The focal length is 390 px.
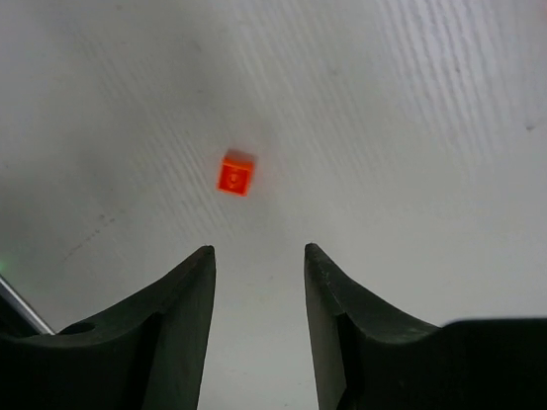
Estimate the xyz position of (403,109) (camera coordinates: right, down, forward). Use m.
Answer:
(0.062, -0.046, 0.186)

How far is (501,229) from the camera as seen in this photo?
8.52 inches

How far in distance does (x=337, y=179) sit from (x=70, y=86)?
0.140 m

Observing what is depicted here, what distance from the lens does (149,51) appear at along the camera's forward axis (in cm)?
17.8

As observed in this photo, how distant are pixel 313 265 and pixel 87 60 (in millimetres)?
144

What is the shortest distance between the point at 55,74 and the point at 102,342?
6.62 inches

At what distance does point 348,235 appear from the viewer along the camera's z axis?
0.222 meters

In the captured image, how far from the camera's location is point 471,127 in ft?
0.622

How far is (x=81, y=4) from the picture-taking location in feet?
0.556

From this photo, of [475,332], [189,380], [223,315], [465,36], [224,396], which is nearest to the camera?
[475,332]

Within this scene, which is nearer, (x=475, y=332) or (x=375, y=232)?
(x=475, y=332)

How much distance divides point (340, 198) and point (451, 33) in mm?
93

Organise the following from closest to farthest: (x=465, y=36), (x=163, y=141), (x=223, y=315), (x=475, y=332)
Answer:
(x=475, y=332) → (x=465, y=36) → (x=163, y=141) → (x=223, y=315)

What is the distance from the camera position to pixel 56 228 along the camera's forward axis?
0.226m

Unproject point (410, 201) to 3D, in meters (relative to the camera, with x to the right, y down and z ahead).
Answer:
(0.073, -0.002, 0.210)

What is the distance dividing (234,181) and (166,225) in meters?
0.052

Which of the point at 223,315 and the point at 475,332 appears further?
the point at 223,315

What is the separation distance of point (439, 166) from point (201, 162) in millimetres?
123

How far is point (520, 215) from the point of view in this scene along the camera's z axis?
0.212 meters

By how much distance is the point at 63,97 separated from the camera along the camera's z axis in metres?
0.189

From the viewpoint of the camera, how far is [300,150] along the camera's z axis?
19.8 centimetres

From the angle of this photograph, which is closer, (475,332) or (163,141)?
(475,332)

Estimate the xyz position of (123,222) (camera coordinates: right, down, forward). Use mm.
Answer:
(-86, 10, 222)
